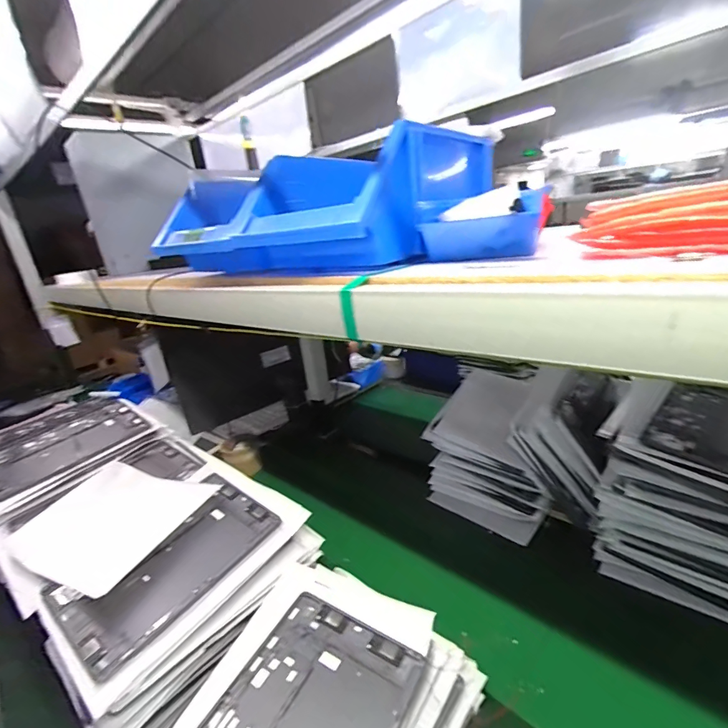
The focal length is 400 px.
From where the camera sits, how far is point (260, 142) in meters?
1.366

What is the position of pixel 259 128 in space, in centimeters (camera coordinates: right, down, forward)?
(-35.1, -79.2, 135.9)

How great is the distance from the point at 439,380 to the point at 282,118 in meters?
0.976

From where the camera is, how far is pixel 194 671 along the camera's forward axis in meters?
0.458

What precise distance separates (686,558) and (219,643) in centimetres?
57.6

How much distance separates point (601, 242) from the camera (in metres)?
0.338

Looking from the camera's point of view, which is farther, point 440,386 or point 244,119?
point 244,119

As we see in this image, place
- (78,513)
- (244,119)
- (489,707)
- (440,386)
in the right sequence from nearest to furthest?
1. (489,707)
2. (78,513)
3. (440,386)
4. (244,119)

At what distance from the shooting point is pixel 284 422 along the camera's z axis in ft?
3.419

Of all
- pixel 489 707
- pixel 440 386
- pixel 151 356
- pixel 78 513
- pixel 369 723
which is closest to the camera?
pixel 369 723

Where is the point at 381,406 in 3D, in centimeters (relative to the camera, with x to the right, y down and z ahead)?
(5.0, 11.9, 114.6)

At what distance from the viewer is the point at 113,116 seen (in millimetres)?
1325

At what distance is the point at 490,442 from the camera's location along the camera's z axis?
0.722 meters

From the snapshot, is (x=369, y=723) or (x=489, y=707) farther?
(x=489, y=707)

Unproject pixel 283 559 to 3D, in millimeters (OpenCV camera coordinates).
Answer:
(-107, 261, 539)

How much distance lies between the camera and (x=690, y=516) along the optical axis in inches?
17.68

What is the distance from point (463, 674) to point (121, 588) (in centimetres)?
40.8

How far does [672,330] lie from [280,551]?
0.507 meters

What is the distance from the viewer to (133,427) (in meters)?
0.778

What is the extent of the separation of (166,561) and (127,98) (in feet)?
4.947

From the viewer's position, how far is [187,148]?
1833 millimetres

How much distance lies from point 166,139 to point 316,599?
1.862m

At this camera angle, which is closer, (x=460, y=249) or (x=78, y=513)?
(x=460, y=249)
